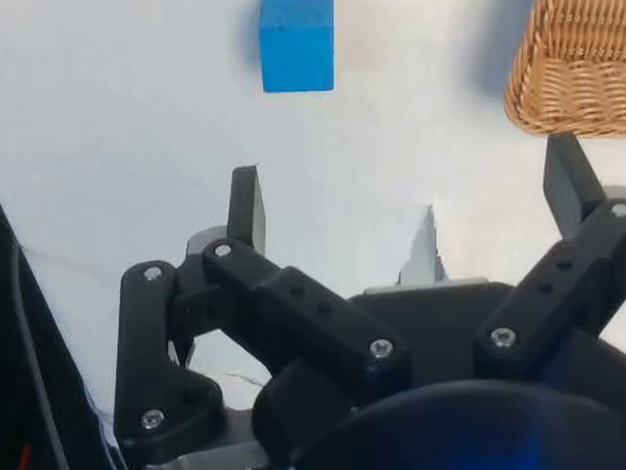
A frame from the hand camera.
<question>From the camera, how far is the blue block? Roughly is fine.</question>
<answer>around 54 centimetres</answer>
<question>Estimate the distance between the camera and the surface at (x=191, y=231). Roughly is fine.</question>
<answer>around 72 centimetres</answer>
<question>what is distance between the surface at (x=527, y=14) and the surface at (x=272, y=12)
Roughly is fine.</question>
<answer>around 18 centimetres</answer>
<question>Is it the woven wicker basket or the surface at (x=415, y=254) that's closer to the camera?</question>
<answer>the woven wicker basket</answer>
